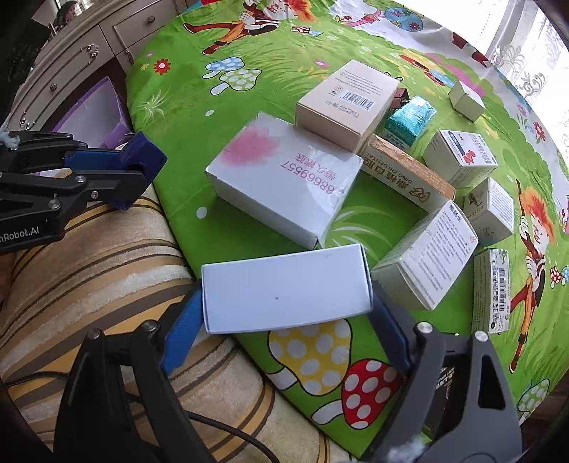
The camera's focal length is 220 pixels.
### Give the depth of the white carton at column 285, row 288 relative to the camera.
The camera sees the white carton at column 285, row 288 at a depth of 9.9 cm.

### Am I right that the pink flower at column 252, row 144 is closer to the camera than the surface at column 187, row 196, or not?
yes

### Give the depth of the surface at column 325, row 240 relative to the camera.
The surface at column 325, row 240 has a depth from the camera of 15.3 cm.

